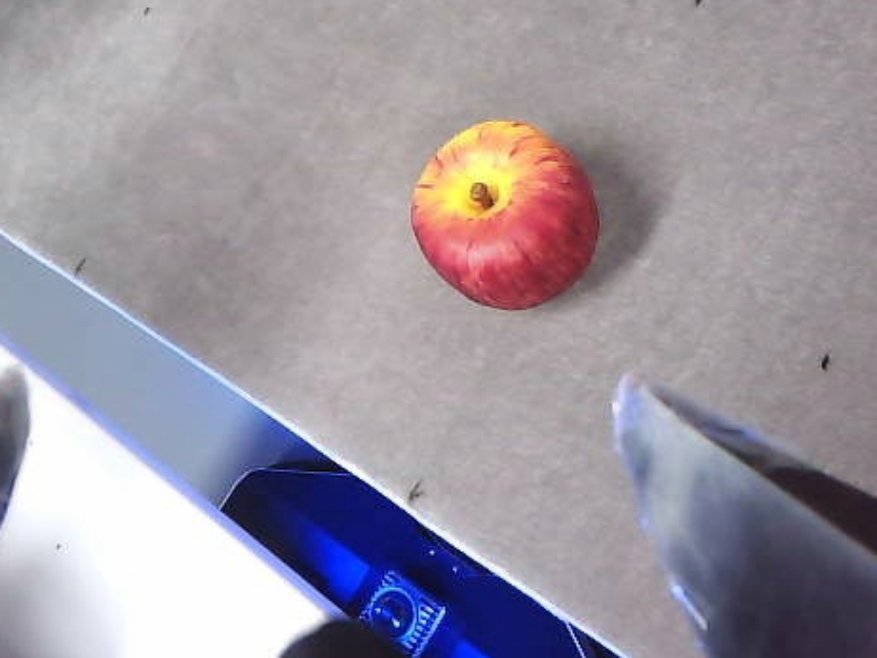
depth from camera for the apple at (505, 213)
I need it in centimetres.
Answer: It's about 31.4 centimetres away.
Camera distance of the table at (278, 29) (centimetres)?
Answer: Its depth is about 46.4 centimetres.
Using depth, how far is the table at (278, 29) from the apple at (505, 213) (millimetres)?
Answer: I'd say 204 millimetres.
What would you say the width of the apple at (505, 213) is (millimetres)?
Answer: 73 millimetres
